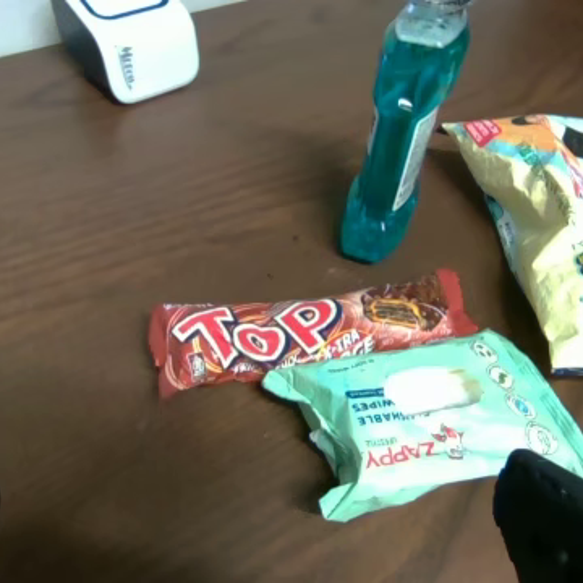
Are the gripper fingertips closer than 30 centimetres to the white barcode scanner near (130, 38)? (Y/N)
N
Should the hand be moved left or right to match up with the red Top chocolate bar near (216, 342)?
Pretty sure it's left.
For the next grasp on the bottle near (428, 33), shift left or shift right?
Right for the bottle near (428, 33).
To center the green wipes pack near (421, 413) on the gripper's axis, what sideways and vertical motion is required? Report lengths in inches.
Go 3 inches right and 3 inches down.
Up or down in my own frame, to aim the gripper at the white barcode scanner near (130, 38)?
Move the gripper up.
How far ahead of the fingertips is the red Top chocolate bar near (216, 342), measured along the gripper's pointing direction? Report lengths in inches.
The red Top chocolate bar near (216, 342): 6 inches.
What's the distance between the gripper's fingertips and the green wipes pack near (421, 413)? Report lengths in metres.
0.14 metres from the fingertips.
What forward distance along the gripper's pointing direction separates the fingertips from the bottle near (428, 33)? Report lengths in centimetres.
19 centimetres along the approach axis.
